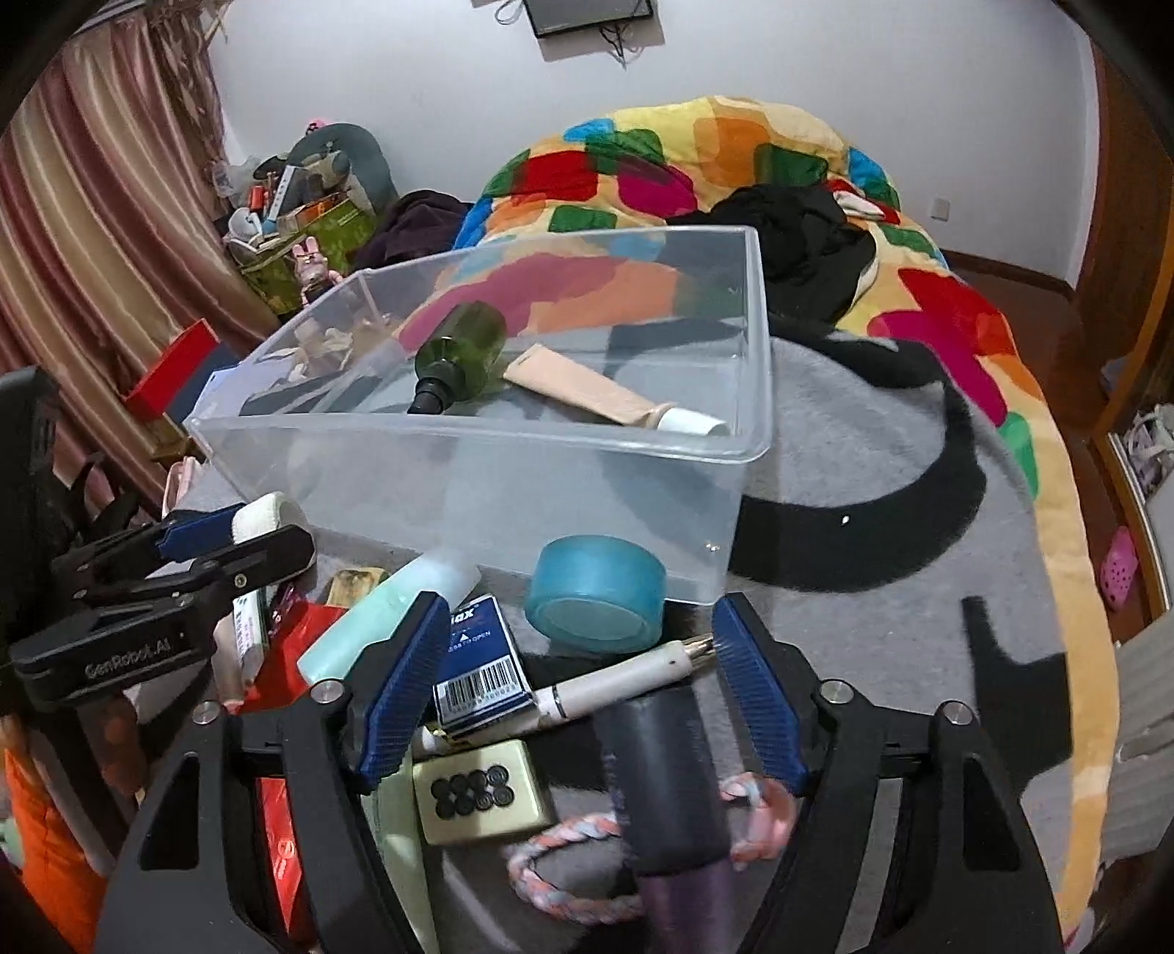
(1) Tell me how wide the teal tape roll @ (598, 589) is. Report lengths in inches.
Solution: 1.5
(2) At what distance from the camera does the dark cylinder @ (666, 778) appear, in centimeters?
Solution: 8.2
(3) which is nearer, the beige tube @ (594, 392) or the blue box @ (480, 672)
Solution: blue box
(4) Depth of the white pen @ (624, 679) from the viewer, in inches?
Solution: 4.7
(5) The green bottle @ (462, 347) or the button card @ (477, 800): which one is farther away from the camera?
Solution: green bottle
